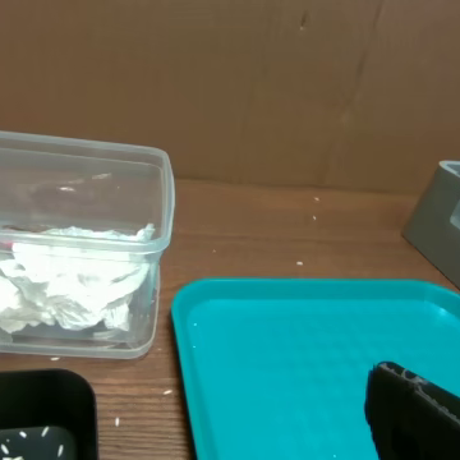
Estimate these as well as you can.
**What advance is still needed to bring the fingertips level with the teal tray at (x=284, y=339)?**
around 202 millimeters

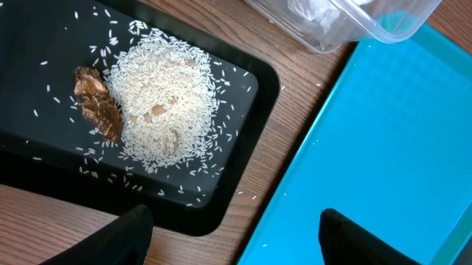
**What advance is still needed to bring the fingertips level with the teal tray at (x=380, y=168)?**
around 184 millimeters

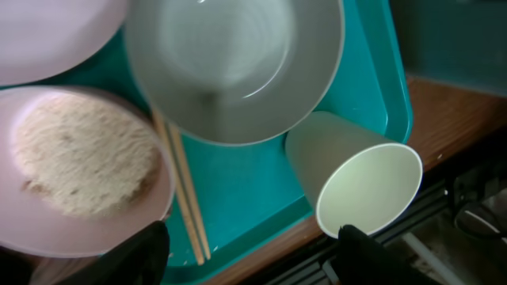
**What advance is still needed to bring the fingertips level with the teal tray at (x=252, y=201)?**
around 133 millimeters

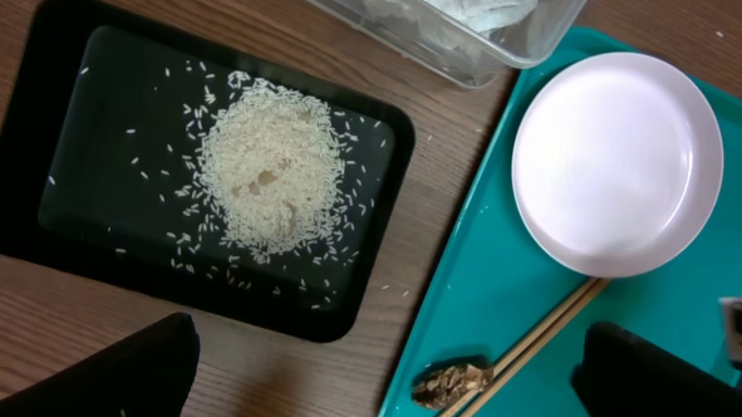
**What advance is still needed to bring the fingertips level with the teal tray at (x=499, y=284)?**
around 213 millimeters

